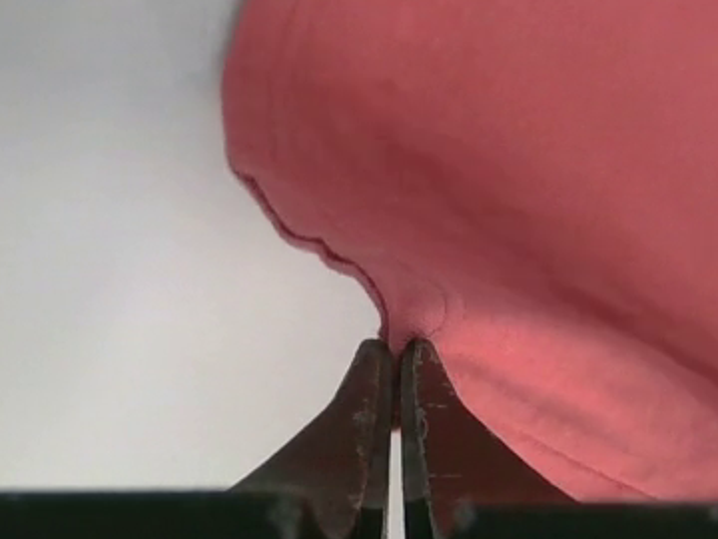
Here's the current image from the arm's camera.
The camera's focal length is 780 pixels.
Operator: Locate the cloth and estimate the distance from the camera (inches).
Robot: [659, 122], 11.3 inches
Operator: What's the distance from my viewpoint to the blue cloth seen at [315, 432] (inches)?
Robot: not found
